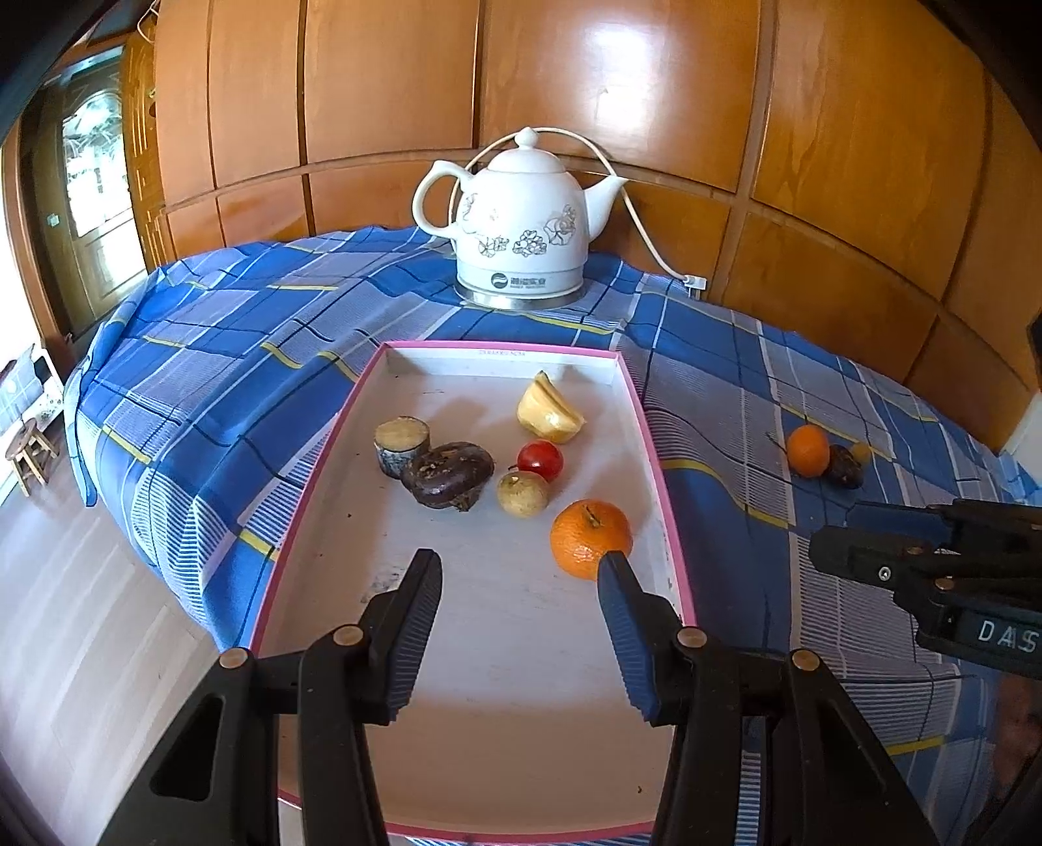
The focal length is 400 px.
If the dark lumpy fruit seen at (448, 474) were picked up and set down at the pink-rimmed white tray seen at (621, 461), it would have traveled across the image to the right.
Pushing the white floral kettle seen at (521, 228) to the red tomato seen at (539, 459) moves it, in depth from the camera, closer
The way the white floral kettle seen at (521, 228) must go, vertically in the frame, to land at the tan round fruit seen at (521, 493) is down.
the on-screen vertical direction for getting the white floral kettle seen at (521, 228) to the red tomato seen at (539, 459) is down
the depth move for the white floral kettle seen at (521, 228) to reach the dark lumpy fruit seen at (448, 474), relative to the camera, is closer
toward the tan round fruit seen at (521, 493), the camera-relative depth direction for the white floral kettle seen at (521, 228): closer
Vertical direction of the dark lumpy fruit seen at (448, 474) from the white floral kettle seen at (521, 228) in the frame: down
